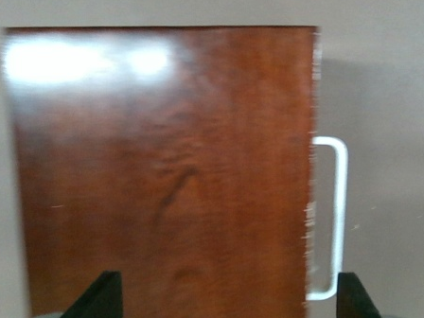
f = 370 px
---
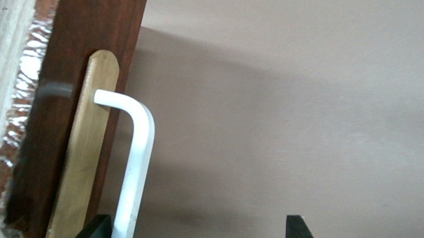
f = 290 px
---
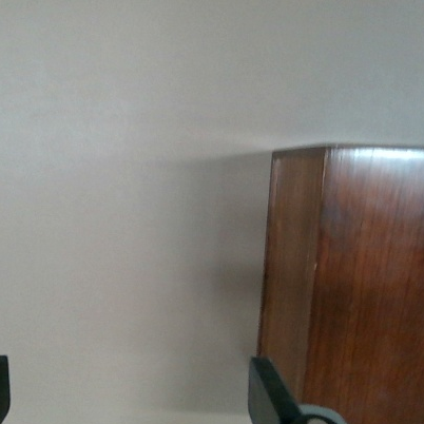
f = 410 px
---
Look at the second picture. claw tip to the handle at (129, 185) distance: 0.049 m.
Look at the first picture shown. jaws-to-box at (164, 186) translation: Left 0.062 m, up 0.021 m and forward 0.144 m.
